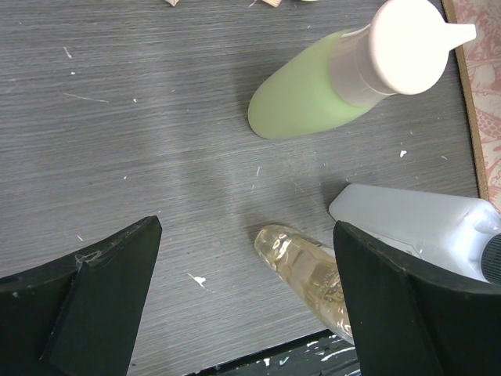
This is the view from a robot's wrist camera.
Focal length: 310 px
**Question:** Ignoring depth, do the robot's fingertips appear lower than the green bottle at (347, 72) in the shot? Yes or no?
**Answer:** Yes

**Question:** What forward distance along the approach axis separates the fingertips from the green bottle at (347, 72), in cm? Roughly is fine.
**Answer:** 8 centimeters

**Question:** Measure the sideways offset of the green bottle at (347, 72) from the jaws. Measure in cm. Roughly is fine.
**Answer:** Right 6 centimeters

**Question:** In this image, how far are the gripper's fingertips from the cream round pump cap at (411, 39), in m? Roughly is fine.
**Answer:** 0.12 meters

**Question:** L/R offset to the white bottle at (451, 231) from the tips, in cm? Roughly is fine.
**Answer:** Right 14 centimeters

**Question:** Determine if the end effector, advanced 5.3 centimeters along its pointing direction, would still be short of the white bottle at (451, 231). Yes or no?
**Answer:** No

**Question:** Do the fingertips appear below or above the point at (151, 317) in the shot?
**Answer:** Above

